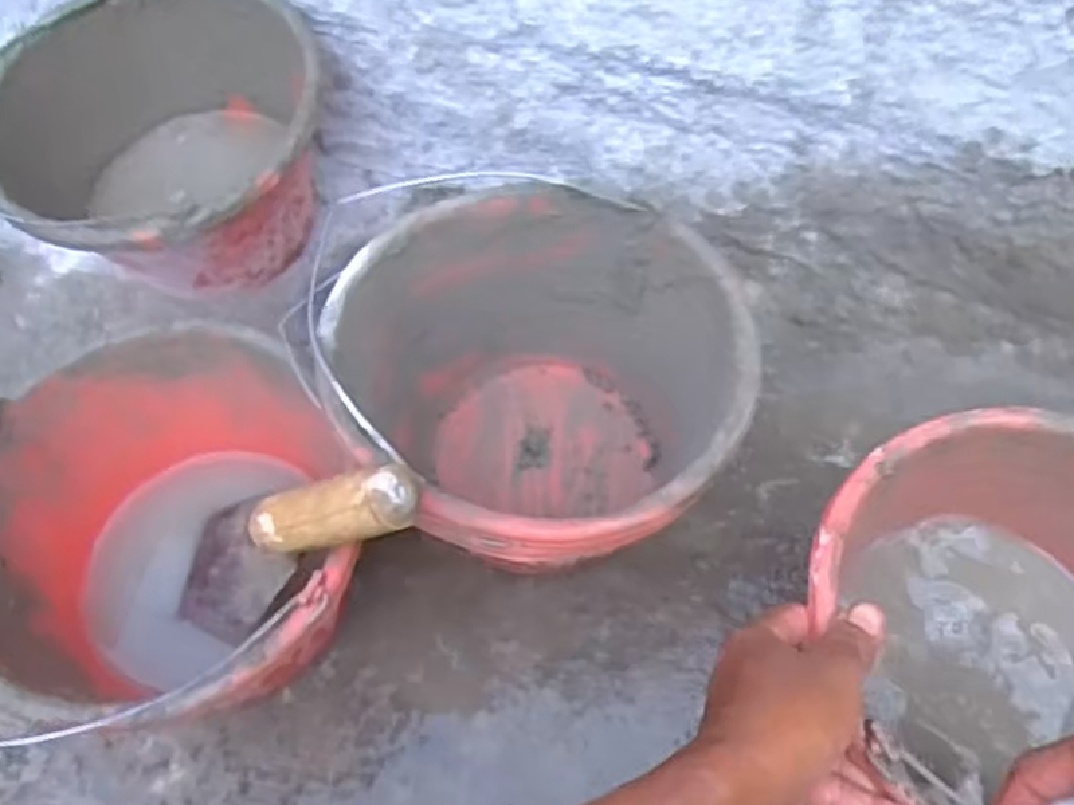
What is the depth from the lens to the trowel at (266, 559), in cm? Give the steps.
Edge pixels: (179, 618), (400, 465)
Actual size across the view ≈ 15.6 cm
Size in the image = √((400 − 179)² + (618 − 465)²) = 269 px
Focal length ≈ 960 px
Distance = focal length × actual size / size in the image = 960 × 15.6 / 269 = 55.7 cm
